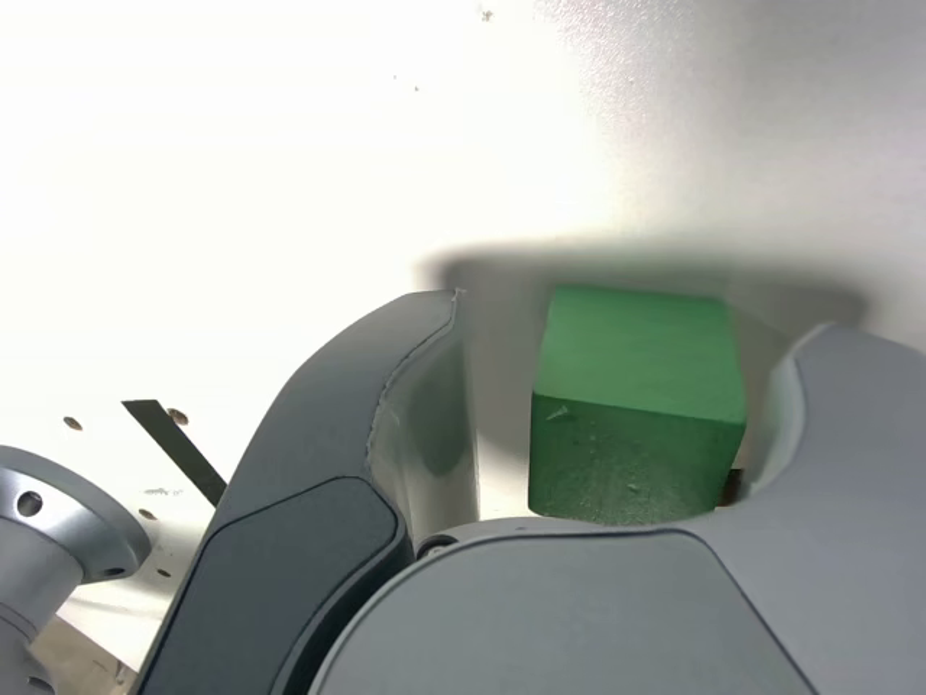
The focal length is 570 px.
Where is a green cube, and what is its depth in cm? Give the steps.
Position in the image: (638, 409)
Edges: (532, 399), (744, 419)
Span in pixels = sqrt((744 - 532)**2 + (419 - 399)**2) = 213 px
True span ~ 3.7 cm
Distance from the camera = focal length * true span / span in pixels = 570 * 3.7 / 213 = 9.9 cm
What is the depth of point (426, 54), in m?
0.112
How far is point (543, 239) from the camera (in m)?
0.132
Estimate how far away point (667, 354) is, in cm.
11.2
